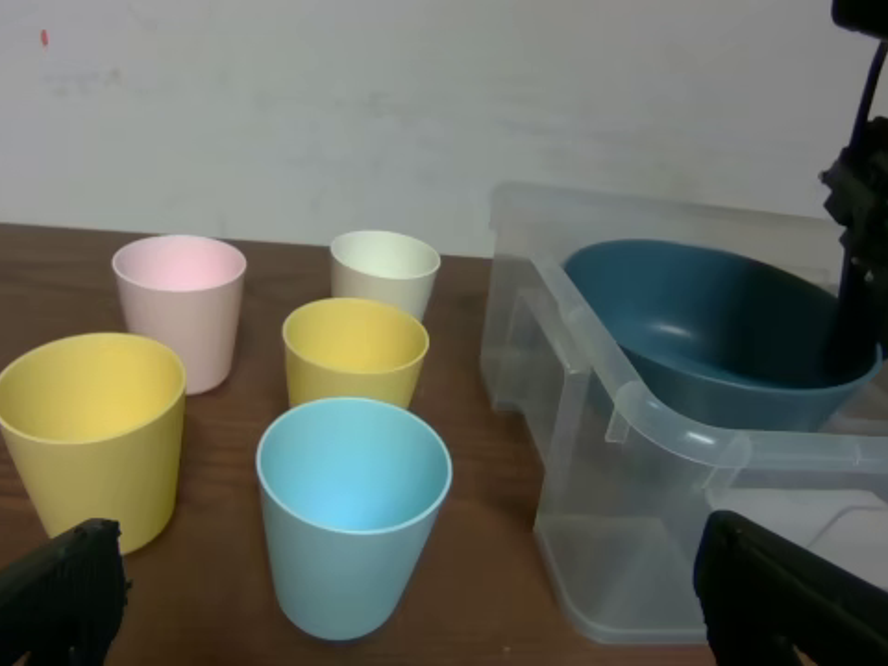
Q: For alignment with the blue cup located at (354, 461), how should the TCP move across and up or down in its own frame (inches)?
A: 0.8 inches to the left / 4.0 inches down
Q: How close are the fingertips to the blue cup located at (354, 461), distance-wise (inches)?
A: 7.2 inches
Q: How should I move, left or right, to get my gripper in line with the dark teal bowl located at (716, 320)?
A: Right
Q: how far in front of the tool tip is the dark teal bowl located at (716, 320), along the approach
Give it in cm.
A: 29.5 centimetres
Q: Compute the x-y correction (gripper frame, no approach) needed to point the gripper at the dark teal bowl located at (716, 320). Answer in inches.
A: 8.4 inches to the right / 3.8 inches down
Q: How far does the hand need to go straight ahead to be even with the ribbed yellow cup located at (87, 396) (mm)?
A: 176 millimetres
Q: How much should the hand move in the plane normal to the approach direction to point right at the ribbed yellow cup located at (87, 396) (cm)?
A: 15.0 centimetres to the left / 8.3 centimetres down
